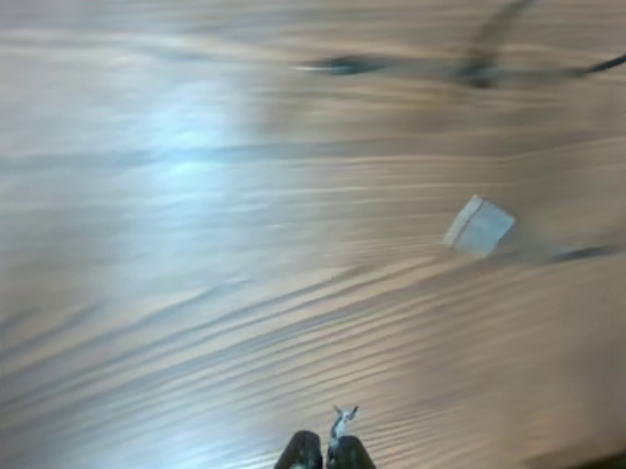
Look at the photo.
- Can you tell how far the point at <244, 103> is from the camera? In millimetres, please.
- approximately 386 mm
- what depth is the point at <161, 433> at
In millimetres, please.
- approximately 363 mm
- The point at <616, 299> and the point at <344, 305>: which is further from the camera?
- the point at <616, 299>
